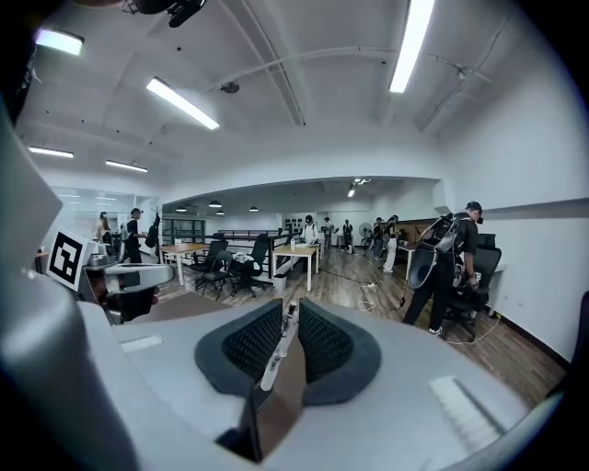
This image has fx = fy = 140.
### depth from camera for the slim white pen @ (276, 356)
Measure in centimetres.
The camera is 39.8 centimetres from the slim white pen @ (276, 356).

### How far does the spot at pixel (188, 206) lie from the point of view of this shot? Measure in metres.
4.762 metres.

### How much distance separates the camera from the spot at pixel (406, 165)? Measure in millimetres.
It's roughly 1895 millimetres from the lens.

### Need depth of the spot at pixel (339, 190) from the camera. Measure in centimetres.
It's 477.7 centimetres away.

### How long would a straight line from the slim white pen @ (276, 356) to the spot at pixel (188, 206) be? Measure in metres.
About 6.131 metres apart.

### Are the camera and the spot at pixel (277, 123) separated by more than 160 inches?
no

